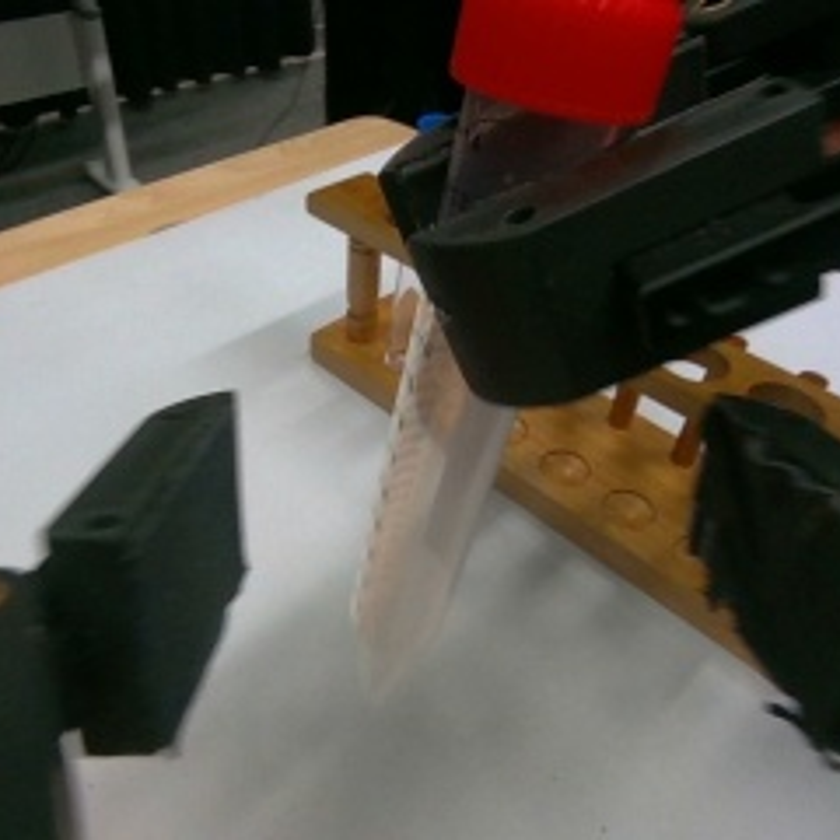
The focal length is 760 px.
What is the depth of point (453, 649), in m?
0.25
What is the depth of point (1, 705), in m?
0.07
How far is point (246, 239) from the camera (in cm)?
45.1
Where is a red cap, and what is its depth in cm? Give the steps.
Pixel: (561, 57)
Edges: (453, 63), (666, 63)
Apparent size = 666 - 453 = 213 px
Physical size ≈ 1.6 cm
Distance = focal length * physical size / apparent size = 760 * 1.6 / 213 = 5.7 cm
